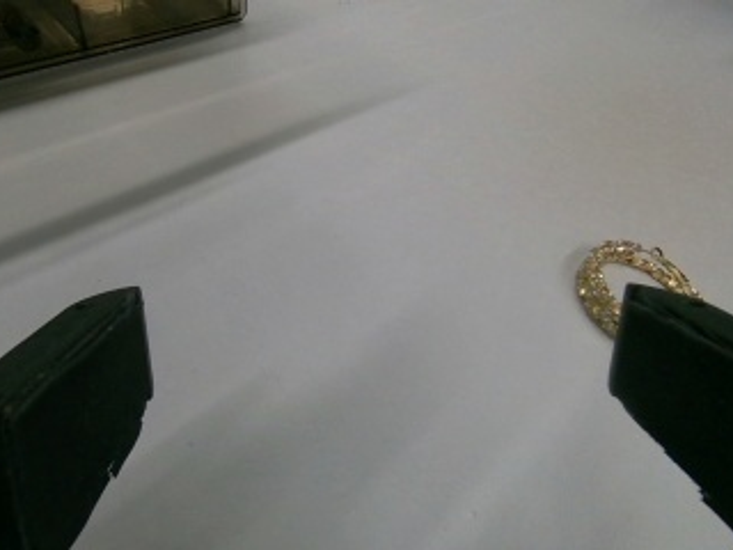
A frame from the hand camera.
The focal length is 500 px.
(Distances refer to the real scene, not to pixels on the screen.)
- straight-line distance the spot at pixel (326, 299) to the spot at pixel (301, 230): 2.9 cm
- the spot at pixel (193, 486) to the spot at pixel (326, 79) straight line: 18.6 cm
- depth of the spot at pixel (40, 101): 18.3 cm
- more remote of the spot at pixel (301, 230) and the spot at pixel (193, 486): the spot at pixel (301, 230)
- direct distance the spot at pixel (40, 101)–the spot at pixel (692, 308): 21.8 cm
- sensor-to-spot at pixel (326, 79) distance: 23.2 cm
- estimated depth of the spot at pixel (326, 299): 15.6 cm
